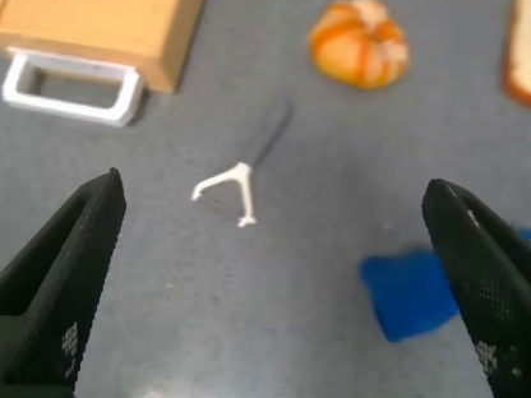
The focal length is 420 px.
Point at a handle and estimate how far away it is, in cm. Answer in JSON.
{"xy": [31, 60], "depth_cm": 45.2}
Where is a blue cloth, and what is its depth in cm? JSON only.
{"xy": [405, 280], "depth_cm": 35.1}
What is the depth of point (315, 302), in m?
0.398
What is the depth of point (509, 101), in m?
0.434
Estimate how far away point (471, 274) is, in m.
0.098
